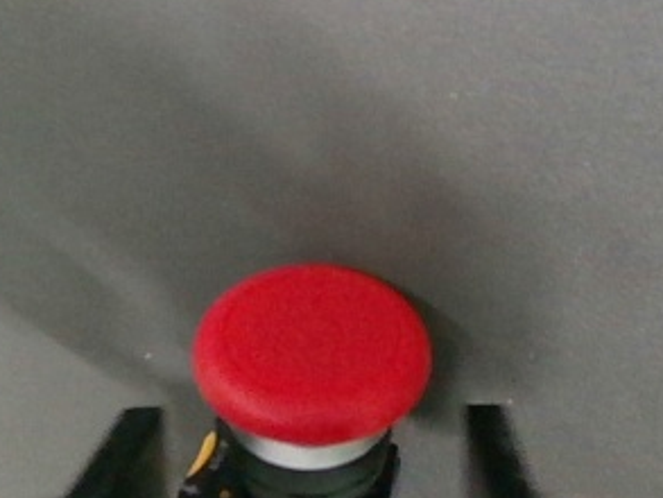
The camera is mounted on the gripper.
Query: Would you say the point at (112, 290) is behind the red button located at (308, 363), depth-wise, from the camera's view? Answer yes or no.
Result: Yes
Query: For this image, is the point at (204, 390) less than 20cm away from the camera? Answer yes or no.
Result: Yes
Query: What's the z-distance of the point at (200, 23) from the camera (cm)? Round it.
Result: Approximately 14cm
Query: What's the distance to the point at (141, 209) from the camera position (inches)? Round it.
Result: Approximately 7in
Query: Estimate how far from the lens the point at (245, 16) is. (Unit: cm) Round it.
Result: Approximately 14cm
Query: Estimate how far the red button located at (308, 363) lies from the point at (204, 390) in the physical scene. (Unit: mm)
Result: Approximately 16mm
